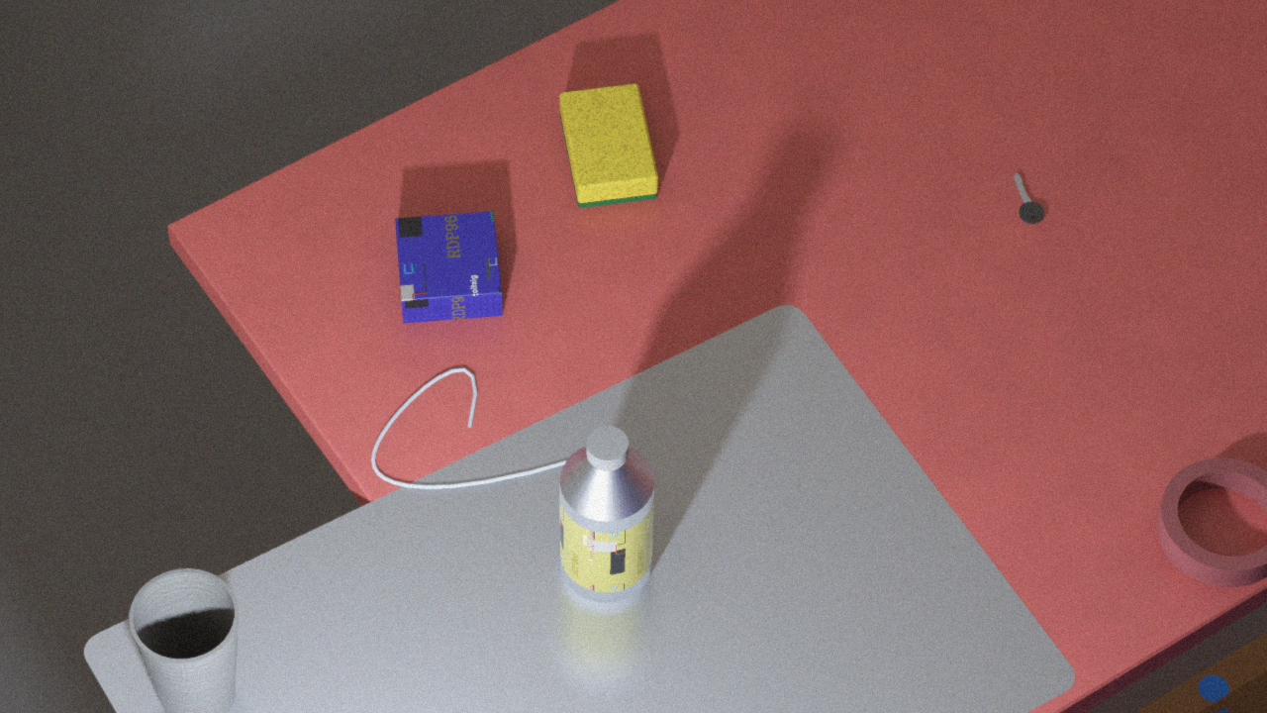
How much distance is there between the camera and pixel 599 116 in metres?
2.91

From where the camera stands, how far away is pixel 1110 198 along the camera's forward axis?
2904 mm

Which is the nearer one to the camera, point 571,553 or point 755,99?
point 571,553

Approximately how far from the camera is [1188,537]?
105.97 inches

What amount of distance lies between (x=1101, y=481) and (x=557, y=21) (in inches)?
61.76

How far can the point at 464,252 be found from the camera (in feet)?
9.27

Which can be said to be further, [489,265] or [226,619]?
[489,265]

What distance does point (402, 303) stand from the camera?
2802 mm

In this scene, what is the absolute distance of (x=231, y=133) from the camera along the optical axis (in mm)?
4071

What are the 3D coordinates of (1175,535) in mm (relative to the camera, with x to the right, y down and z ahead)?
(407, 134, 2693)

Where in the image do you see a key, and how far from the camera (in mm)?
[1027, 205], 2896 mm

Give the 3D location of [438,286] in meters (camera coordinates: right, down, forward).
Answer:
(-0.153, -0.055, 2.806)

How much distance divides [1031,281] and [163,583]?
2.459 feet

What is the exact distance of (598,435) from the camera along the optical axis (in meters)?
2.57

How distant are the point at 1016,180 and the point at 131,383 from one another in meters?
1.30

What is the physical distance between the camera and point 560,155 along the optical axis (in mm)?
2922

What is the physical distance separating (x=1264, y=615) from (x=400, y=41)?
120.0cm

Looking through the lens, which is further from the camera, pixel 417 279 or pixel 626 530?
pixel 417 279
